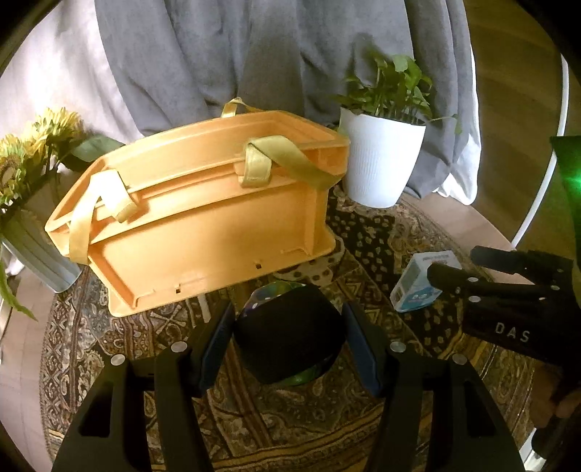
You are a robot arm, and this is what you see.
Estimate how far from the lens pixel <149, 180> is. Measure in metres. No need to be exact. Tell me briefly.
I'd estimate 0.13 m.
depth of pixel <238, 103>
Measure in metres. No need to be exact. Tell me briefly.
Roughly 0.27 m.
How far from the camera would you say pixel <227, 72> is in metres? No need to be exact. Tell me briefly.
Pixel <227, 72> sits about 0.27 m away.
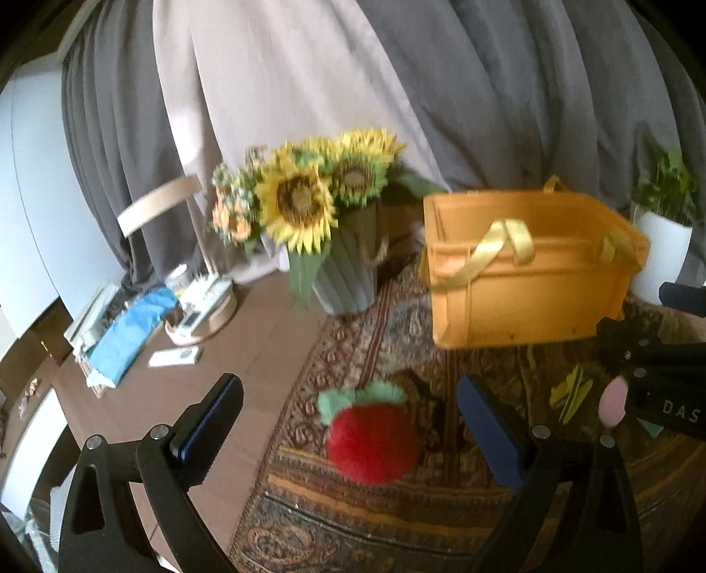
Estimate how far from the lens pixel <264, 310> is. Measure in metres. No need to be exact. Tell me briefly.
I'd estimate 0.51 m.
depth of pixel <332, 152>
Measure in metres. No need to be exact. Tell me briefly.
Roughly 0.28 m.
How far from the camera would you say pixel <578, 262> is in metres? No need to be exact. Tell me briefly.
Pixel <578, 262> sits about 0.21 m away.
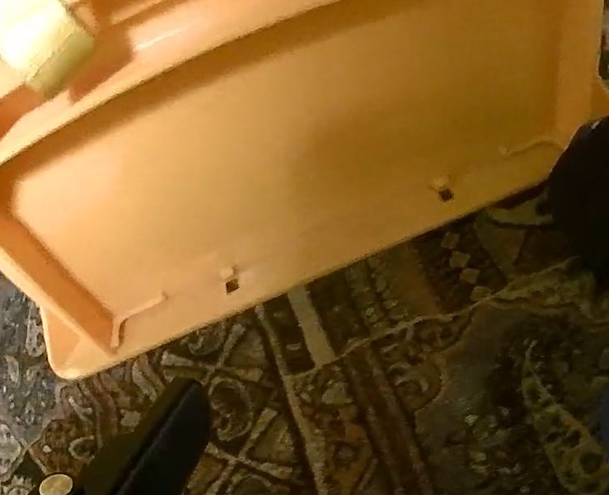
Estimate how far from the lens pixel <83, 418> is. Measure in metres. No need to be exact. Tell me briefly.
I'd estimate 0.21 m.
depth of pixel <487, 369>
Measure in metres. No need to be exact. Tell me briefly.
Roughly 0.16 m.
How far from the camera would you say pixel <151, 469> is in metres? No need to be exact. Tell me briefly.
Pixel <151, 469> sits about 0.09 m away.
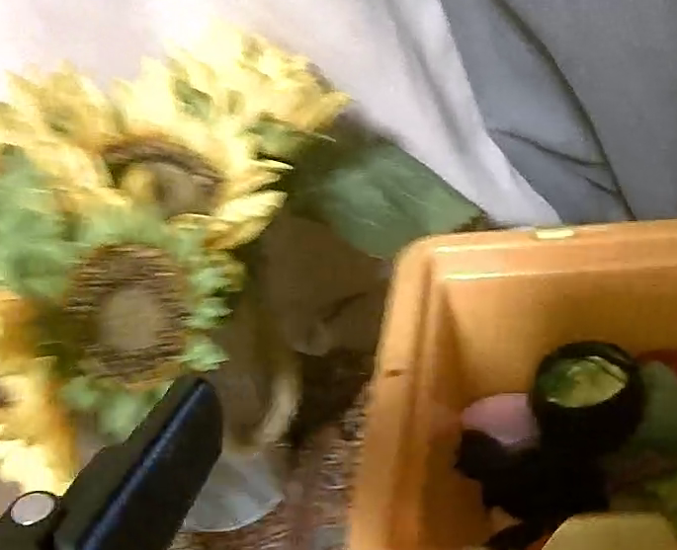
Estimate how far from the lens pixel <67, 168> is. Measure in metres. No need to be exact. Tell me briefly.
I'd estimate 0.21 m.
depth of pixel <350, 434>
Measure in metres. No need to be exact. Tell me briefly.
Roughly 0.41 m.
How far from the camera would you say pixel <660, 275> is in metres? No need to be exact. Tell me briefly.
Pixel <660, 275> sits about 0.28 m away.
